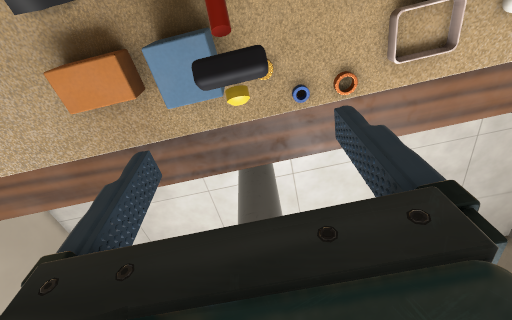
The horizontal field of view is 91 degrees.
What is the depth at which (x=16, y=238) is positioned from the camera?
127.9 cm

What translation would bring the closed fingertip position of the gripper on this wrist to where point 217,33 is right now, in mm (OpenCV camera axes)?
(-22, -88, 43)

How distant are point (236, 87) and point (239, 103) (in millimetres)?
15

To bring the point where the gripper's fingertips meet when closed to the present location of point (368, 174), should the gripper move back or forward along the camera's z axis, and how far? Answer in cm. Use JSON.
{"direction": "back", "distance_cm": 4.3}

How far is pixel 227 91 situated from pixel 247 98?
0.057 feet

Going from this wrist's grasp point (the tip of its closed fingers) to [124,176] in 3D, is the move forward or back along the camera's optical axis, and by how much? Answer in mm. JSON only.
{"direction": "back", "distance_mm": 23}

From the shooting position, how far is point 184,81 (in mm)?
323

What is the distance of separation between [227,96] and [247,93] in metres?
0.017

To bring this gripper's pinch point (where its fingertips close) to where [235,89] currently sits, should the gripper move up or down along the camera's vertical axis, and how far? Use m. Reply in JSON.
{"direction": "up", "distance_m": 0.047}

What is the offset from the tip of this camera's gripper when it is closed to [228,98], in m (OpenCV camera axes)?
(-0.015, -0.041, 0.056)

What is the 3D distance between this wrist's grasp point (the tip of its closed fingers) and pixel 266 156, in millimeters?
321

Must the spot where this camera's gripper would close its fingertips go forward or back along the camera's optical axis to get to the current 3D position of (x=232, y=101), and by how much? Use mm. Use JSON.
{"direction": "forward", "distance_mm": 56}

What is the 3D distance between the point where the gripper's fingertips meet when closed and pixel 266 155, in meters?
0.319

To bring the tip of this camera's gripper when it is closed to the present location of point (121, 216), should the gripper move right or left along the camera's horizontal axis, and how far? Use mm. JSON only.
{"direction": "left", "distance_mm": 52}

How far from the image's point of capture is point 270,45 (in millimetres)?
360

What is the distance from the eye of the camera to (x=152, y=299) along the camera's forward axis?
0.179 ft

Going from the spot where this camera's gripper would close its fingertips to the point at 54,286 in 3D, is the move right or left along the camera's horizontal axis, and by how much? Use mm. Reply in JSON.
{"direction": "left", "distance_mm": 43}

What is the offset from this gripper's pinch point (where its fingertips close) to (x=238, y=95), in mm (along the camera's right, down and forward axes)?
(-6, -42, 52)

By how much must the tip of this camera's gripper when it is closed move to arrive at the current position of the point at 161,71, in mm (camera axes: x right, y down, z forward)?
(-110, -101, 162)

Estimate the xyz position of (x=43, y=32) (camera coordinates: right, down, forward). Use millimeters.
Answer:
(-285, -171, 337)
